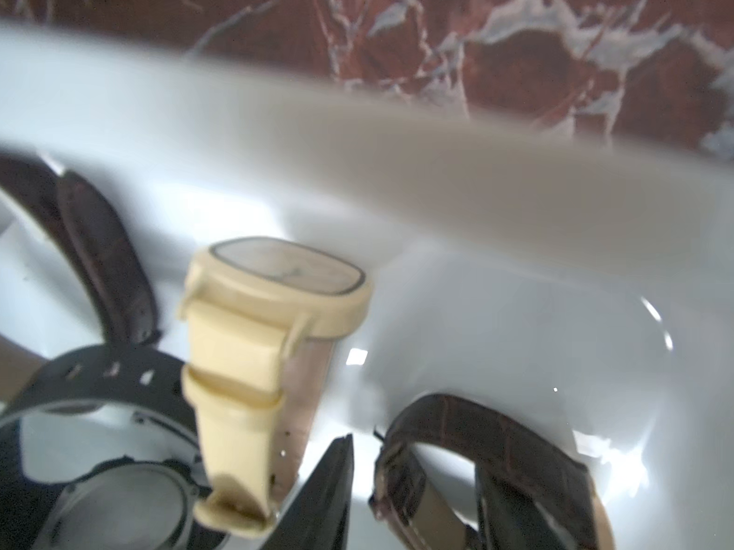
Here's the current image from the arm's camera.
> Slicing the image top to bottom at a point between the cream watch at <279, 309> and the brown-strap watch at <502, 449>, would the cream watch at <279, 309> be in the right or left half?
left
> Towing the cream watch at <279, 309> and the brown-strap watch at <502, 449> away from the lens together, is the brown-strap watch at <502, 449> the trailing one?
no
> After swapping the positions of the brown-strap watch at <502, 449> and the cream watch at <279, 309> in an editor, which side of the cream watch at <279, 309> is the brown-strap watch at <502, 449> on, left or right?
left
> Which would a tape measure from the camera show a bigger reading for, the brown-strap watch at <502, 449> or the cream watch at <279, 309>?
the brown-strap watch
